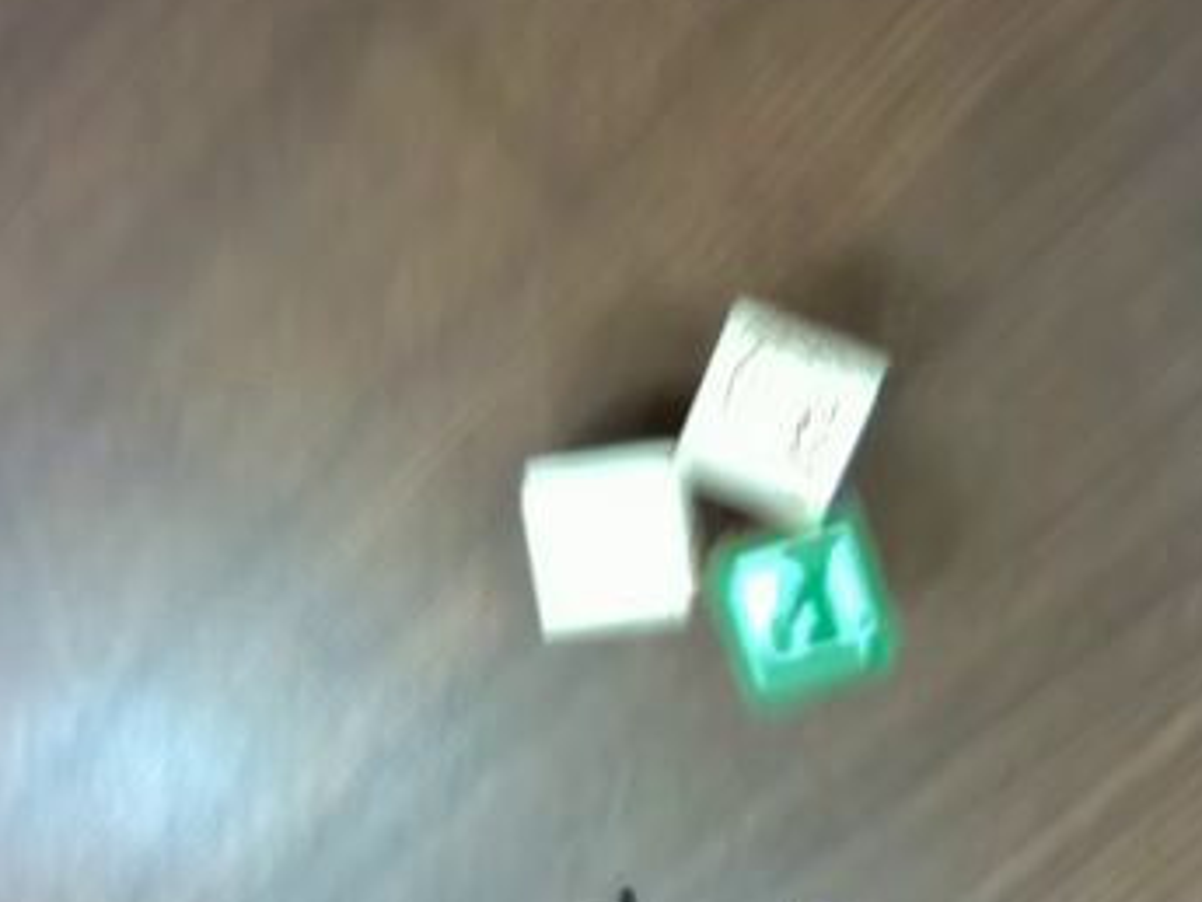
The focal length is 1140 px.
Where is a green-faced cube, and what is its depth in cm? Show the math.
Position in the image: (801, 603)
Opposite edges: (721, 636), (882, 587)
Span in pixels = √((882 − 721)² + (636 − 587)²) = 168 px
Real span ≈ 3.2 cm
Depth = focal length × real span ÷ span in pixels = 1140 × 3.2 ÷ 168 = 21.7 cm
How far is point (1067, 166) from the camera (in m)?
0.22
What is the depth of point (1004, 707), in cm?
24.6
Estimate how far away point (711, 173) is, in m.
0.23
